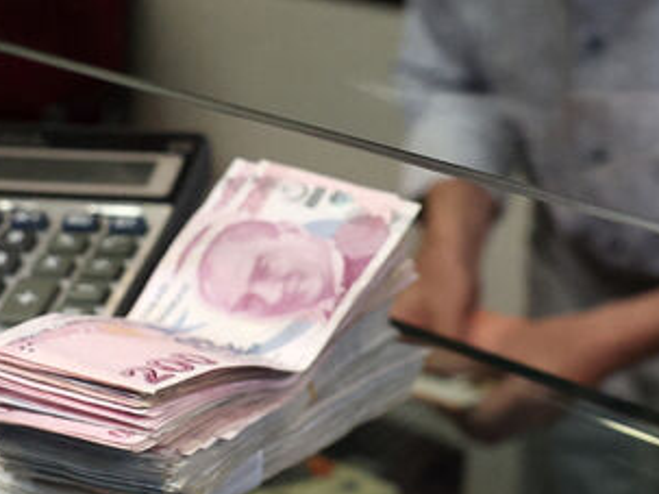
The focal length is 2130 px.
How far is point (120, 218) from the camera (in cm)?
63.6
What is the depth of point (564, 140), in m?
0.926
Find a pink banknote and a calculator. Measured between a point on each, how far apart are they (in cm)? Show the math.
Pink banknote: pixel (275, 262), depth ≈ 59.8 cm
Calculator: pixel (35, 225), depth ≈ 63.7 cm
Difference across the image ≈ 7.0 cm
Depth difference = 63.7 - 59.8 = 3.9 cm
Distance = sqrt(difference across the image^2 + depth difference^2) = sqrt(7.0^2 + 3.9^2) = 8.0 cm
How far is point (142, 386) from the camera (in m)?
0.517
